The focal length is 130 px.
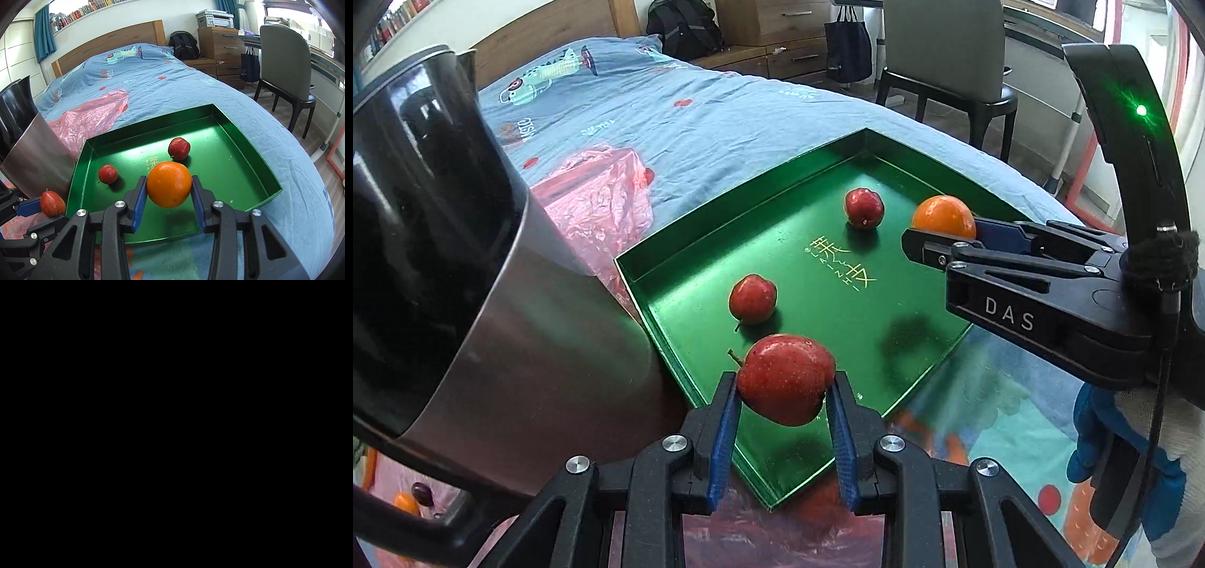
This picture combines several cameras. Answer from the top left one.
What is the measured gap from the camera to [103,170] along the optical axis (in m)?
0.188

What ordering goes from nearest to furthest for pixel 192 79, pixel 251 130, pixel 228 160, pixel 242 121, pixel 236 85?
pixel 228 160, pixel 251 130, pixel 242 121, pixel 192 79, pixel 236 85

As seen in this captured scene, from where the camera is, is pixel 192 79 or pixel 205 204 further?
pixel 192 79

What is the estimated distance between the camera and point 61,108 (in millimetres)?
621

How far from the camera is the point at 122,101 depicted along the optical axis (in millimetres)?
421

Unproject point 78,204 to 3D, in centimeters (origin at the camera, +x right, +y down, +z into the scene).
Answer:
(-15.2, 10.1, 17.0)

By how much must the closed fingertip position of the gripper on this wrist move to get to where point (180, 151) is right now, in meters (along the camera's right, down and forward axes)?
(0.017, -0.027, 0.065)

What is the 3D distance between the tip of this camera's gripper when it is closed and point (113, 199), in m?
0.110

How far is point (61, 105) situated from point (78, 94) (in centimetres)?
16.2

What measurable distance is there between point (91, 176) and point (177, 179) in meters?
0.203

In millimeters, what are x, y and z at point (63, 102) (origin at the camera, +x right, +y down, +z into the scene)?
(-772, -307, 715)

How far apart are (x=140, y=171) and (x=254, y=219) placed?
0.181m

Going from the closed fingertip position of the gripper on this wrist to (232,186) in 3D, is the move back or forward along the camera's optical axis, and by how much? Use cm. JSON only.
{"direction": "forward", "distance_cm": 3.3}

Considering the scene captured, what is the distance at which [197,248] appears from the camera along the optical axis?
0.116 meters

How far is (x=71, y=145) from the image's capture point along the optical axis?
28.0 cm

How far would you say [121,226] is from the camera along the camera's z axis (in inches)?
2.45

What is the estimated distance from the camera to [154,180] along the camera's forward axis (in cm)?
10.0

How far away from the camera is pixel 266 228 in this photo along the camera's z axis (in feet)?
0.159

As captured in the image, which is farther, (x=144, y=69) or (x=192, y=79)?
(x=144, y=69)

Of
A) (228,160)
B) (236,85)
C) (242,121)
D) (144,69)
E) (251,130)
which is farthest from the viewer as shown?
(236,85)

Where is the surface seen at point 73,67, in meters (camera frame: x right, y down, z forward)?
(-1.208, -0.992, 1.158)

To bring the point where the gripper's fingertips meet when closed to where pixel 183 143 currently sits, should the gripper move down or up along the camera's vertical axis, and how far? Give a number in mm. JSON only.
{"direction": "up", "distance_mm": 39}

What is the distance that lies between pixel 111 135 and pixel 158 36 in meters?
1.561

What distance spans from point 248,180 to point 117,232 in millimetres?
178

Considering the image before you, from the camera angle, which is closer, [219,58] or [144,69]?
[144,69]

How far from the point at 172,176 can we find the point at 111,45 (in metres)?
1.727

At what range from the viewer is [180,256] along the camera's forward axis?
11.2cm
